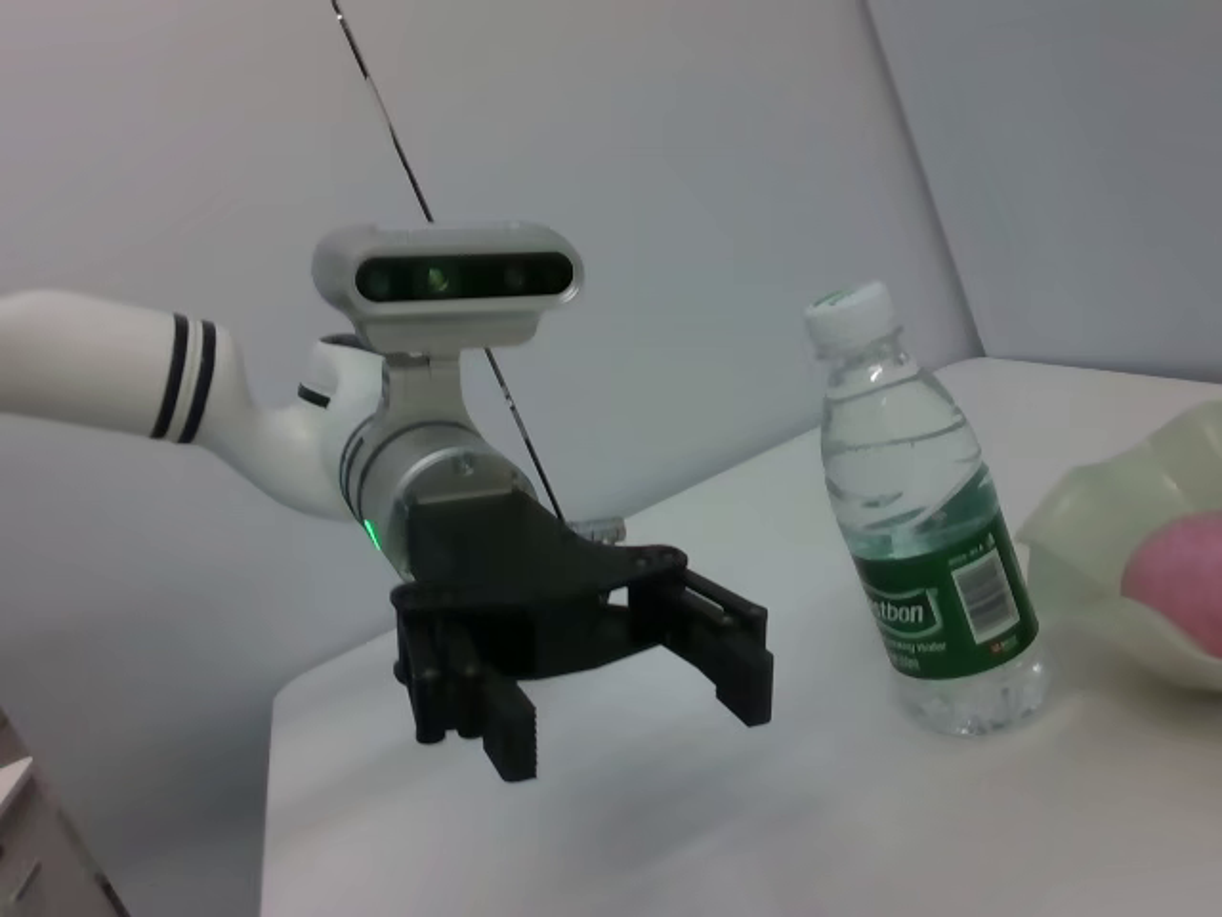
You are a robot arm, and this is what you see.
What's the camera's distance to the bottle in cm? 42.4 cm.
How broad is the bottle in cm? 5.7 cm.
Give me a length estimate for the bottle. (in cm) 17.7 cm.
